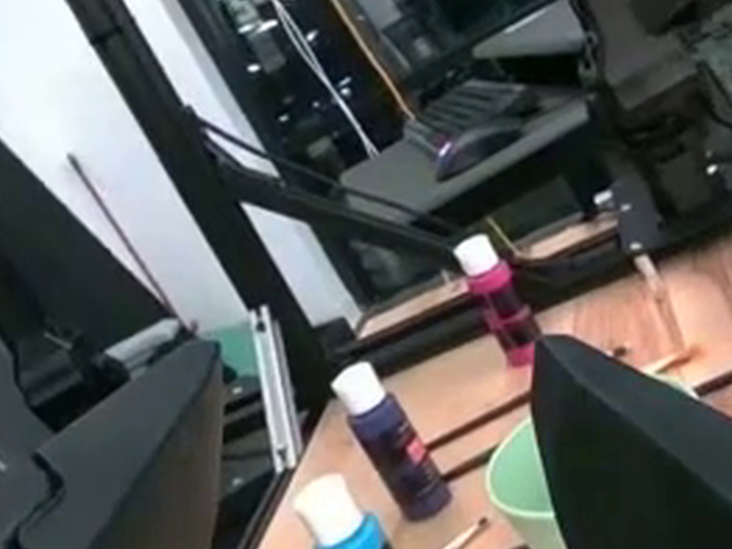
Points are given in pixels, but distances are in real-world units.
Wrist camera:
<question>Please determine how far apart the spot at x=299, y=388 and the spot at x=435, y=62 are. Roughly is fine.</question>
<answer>Roughly 297 cm</answer>
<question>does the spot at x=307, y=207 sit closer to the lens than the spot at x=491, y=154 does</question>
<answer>Yes</answer>
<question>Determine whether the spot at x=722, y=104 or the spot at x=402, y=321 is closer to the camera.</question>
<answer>The spot at x=722, y=104</answer>
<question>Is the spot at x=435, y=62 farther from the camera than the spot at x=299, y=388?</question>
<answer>Yes</answer>
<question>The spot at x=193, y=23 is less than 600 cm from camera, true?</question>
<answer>Yes</answer>
